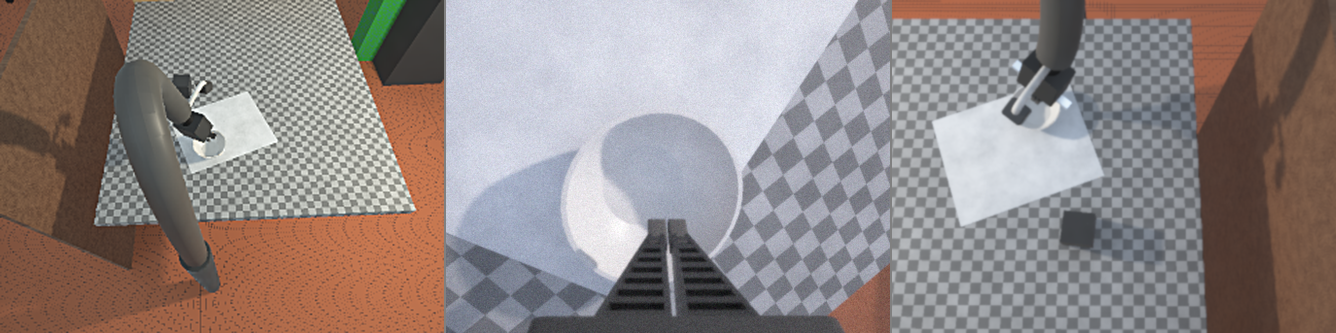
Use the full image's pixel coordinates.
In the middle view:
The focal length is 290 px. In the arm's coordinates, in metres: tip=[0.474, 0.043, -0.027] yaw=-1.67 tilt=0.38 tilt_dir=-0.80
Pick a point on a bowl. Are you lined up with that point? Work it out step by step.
Bowl: pixel (648, 185)
Going straight down, the gripper lands at: (641, 191)
Gap right in the image ≈ 0.003 m
Gap up in the image ≈ 0.005 m
Image right, in the arm's axes = (cos(yaw), sin(yaw)) = (cos(-1.67), sin(-1.67)) = (-0.099, -0.995)
Image up, in the arm's axes = (-sin(yaw), cos(yaw)) = (0.995, -0.099)
Move = gap right × image right + gap up × image up = 0.003 × (-0.099, -0.995) + 0.005 × (0.995, -0.099) = (0.005, -0.003) m
Goal = tip + move = (0.474, 0.043) + (0.005, -0.003) = (0.479, 0.040) m
Length of the move = √(0.005² + (-0.003)²) = 0.006 m
Lined up (within 0.02 m)? 0.006 < 0.02, so yes
